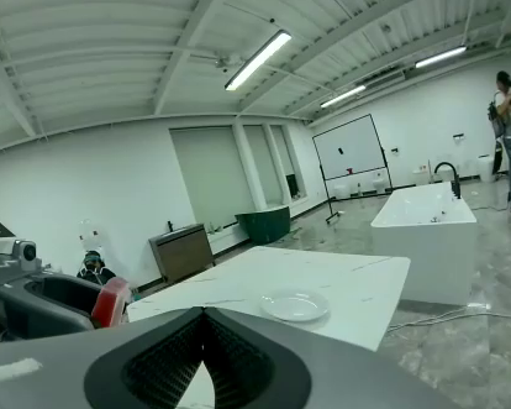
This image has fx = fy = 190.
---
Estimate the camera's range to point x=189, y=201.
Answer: That's 317 cm.
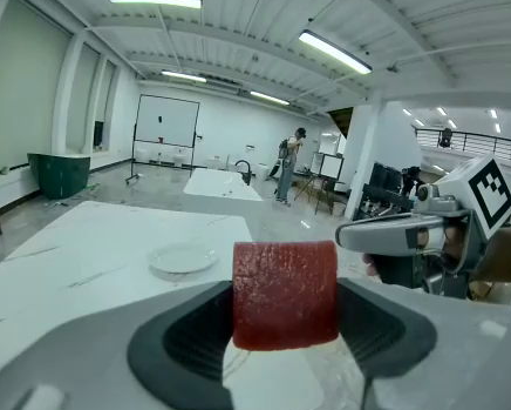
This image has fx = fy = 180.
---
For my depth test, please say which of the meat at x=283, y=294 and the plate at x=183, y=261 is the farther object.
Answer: It would be the plate.
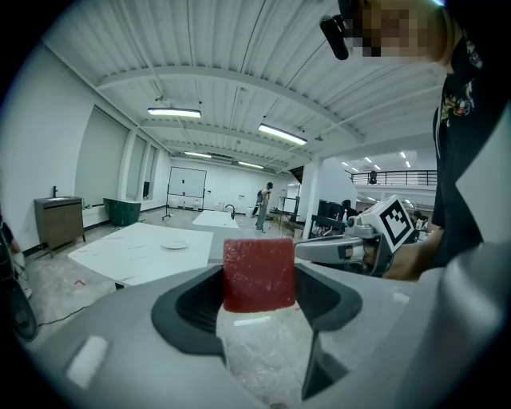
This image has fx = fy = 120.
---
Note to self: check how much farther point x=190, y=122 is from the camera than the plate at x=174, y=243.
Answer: It's 214 cm farther away.
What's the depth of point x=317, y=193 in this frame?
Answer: About 348 cm from the camera.
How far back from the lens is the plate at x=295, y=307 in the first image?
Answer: It's 44 cm away.
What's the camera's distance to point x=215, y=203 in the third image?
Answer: 497 cm from the camera.
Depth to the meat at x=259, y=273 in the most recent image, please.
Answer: Around 8 cm.
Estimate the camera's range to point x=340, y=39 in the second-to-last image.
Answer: It's 173 cm away.
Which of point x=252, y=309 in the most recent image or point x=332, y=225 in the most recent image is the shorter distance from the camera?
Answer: It's point x=252, y=309 in the most recent image.
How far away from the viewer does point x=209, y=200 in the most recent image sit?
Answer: It's 491 cm away.
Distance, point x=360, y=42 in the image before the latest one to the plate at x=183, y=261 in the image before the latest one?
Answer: It comes to 316 cm.
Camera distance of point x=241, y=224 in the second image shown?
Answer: I'd say 75 cm.
